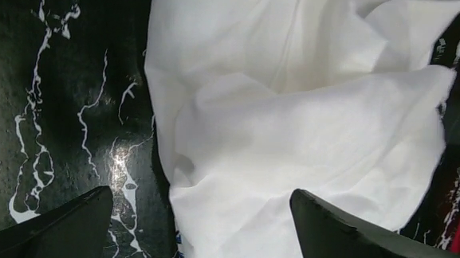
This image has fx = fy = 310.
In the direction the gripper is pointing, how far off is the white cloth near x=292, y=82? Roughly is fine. Around 5 inches.
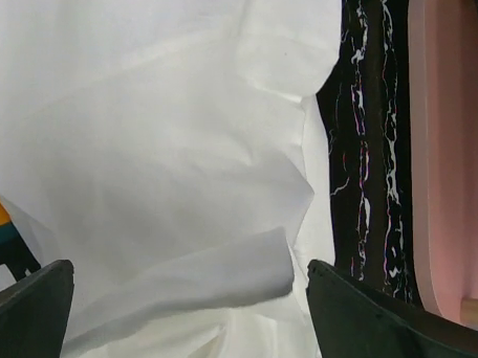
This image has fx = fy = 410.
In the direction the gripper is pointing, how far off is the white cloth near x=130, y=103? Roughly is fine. Around 4 inches.
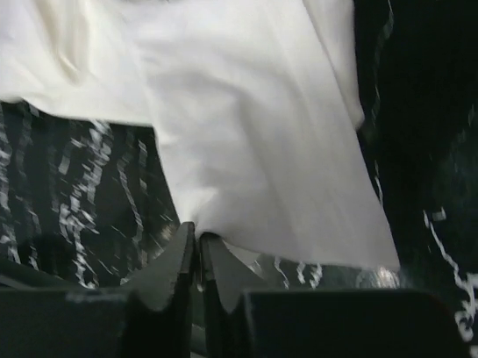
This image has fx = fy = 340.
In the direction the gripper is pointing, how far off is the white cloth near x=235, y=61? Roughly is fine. Around 4 inches.
